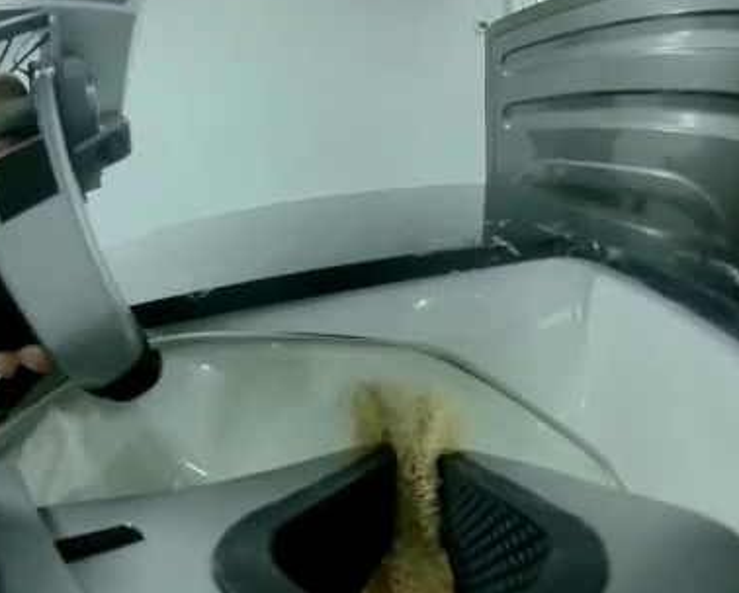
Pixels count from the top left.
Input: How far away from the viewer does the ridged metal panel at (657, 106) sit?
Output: 0.209 m
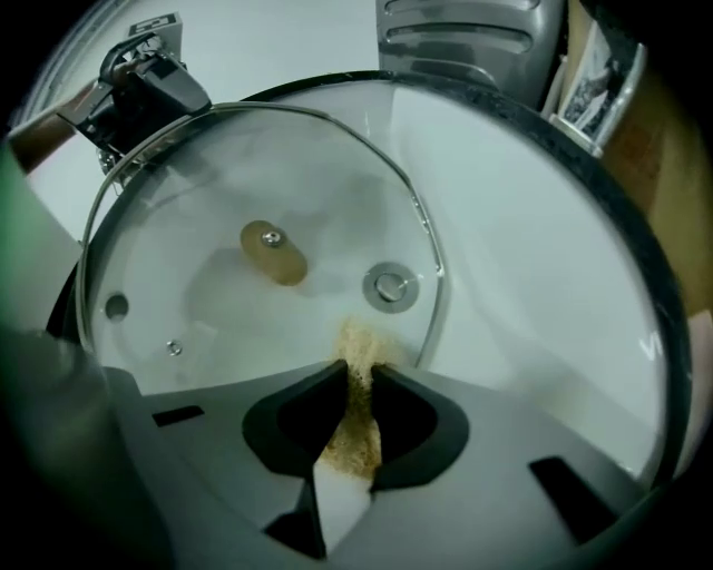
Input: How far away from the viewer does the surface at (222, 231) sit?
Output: 0.169 m
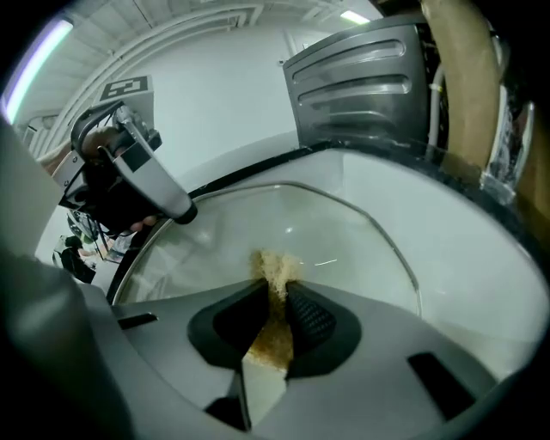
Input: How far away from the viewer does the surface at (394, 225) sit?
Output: 0.138 m
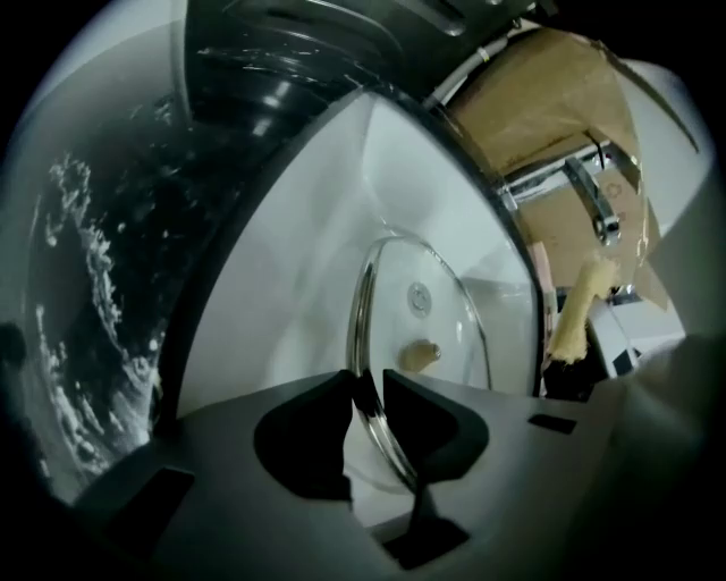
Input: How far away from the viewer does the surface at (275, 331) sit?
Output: 0.088 m
